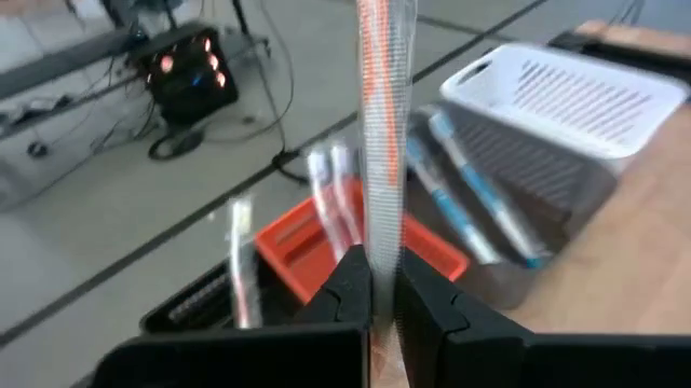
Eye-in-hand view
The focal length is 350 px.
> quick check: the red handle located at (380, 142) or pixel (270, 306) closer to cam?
the red handle located at (380, 142)
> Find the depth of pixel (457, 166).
35.9 cm
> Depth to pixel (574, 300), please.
29.0 cm
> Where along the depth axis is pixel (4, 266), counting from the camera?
161.9 cm
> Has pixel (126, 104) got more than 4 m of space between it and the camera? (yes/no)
no
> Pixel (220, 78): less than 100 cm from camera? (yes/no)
no
